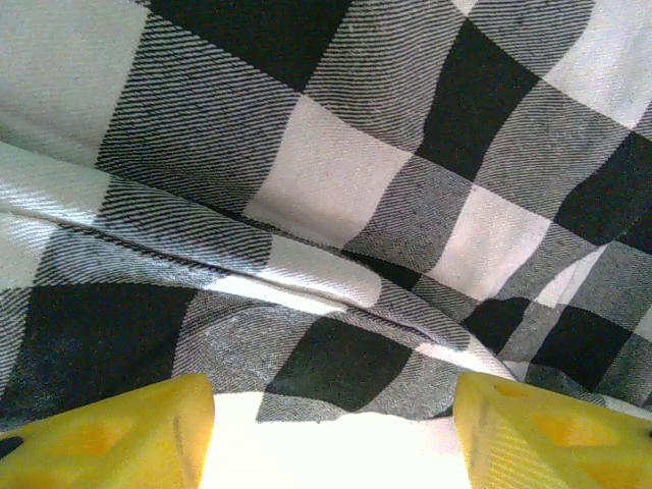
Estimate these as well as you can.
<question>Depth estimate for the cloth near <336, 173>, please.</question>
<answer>I'd estimate 11.5 cm.</answer>
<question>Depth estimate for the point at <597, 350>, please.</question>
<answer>I'd estimate 23.5 cm.</answer>
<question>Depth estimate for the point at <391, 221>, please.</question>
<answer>I'd estimate 13.1 cm.</answer>
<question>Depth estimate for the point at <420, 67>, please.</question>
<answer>I'd estimate 11.4 cm.</answer>
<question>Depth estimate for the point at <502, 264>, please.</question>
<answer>I'd estimate 16.4 cm.</answer>
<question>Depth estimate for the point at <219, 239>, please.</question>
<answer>I'd estimate 10.1 cm.</answer>
